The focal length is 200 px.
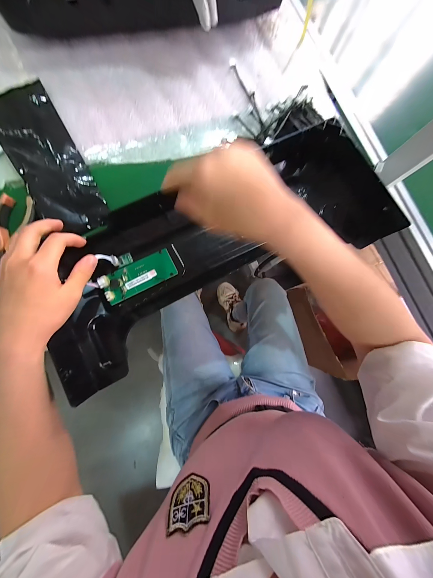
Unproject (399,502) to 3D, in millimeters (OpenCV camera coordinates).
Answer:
(134, 156, 149)

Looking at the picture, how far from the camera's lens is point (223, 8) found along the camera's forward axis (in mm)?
403

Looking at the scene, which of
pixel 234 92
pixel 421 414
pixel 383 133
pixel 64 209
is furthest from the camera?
pixel 383 133

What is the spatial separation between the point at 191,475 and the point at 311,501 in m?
0.134

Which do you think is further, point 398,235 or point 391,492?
point 398,235

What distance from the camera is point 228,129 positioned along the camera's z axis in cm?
38.1

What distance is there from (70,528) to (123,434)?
92.3 centimetres

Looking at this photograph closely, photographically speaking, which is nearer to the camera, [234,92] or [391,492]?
[391,492]

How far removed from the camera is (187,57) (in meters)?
0.396

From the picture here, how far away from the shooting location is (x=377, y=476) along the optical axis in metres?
0.170

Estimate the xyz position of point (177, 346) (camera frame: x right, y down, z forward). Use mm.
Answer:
(-102, 147, 529)

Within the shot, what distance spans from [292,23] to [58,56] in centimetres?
45.8

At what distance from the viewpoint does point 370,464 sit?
0.590ft

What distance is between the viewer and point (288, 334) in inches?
22.02

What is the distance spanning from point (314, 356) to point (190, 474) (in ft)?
2.697

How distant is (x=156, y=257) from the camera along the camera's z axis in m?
0.325

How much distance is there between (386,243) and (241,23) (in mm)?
553

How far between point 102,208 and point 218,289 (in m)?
0.799

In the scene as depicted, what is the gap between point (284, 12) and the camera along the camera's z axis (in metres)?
0.420

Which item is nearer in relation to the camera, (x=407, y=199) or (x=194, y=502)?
(x=194, y=502)

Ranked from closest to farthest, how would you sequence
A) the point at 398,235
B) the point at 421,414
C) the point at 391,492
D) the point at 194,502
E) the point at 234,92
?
1. the point at 391,492
2. the point at 421,414
3. the point at 194,502
4. the point at 234,92
5. the point at 398,235

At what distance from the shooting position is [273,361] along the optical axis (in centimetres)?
53.1

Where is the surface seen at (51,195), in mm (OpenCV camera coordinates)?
(-258, -145, 319)
